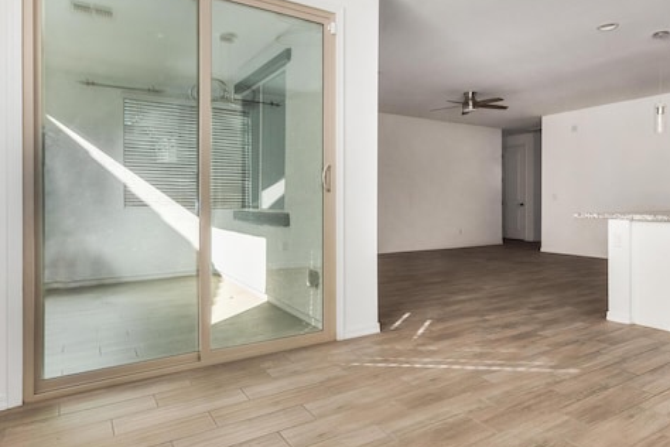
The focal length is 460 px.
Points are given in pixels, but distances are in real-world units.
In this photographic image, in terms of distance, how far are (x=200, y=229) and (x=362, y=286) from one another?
122cm

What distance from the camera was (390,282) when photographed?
18.4 feet

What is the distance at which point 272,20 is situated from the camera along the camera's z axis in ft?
9.91

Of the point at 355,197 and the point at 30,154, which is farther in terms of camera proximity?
the point at 355,197

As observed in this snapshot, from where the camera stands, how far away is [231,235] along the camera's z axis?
2.98 m

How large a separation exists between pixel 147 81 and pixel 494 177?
840cm

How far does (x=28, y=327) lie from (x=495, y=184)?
9.02 m

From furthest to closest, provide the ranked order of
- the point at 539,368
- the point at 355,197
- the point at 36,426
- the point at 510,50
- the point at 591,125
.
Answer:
1. the point at 591,125
2. the point at 510,50
3. the point at 355,197
4. the point at 539,368
5. the point at 36,426

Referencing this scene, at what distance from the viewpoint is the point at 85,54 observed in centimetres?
254

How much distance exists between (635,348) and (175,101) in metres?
3.36

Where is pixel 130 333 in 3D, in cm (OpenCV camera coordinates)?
(-114, 61, 272)

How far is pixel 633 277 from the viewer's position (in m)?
3.57

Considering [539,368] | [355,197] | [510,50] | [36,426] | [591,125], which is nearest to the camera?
[36,426]

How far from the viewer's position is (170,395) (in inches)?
97.8

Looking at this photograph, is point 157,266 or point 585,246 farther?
point 585,246

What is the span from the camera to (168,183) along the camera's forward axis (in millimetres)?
2760

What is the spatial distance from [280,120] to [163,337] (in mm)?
1526

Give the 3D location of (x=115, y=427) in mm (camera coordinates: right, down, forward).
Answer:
(-964, 901, 2163)

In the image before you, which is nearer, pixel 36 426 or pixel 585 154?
pixel 36 426

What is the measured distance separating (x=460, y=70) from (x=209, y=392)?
15.3 ft

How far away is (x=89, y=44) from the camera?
2545 mm

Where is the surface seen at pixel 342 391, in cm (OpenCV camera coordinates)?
(5, 88, 245)

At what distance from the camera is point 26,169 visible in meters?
2.40
